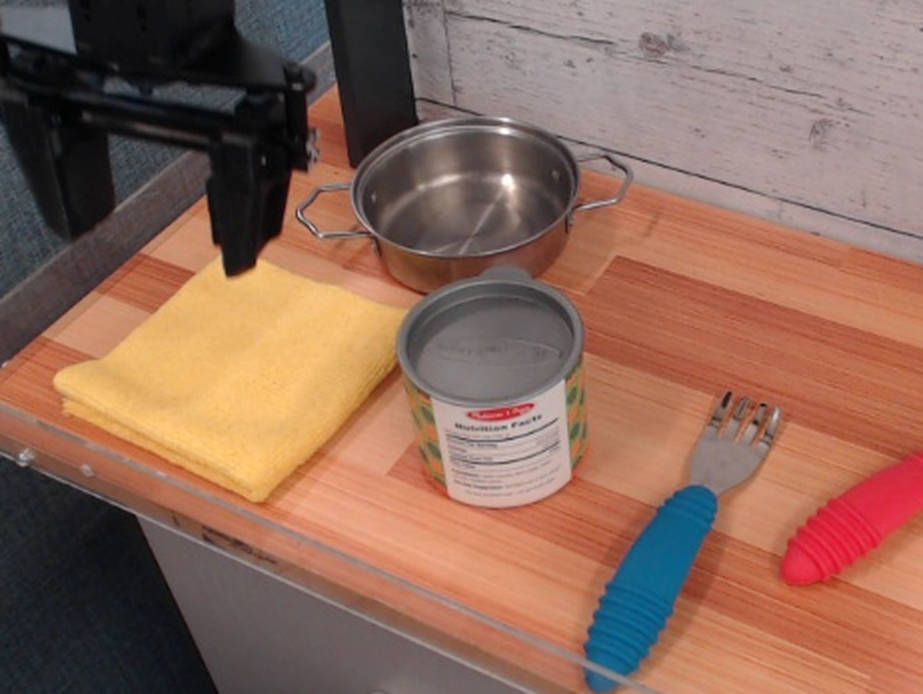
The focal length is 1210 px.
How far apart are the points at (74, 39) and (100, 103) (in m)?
0.022
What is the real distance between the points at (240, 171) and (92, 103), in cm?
5.0
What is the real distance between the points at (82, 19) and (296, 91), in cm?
6.0
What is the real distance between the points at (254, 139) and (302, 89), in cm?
2.0
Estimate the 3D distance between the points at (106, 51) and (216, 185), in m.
0.046
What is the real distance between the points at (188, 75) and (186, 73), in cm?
0.1
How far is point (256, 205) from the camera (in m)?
0.356
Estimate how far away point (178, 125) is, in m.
0.354
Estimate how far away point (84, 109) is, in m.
0.357
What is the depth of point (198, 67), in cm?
34.1
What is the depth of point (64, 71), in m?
0.363
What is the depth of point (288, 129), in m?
0.350
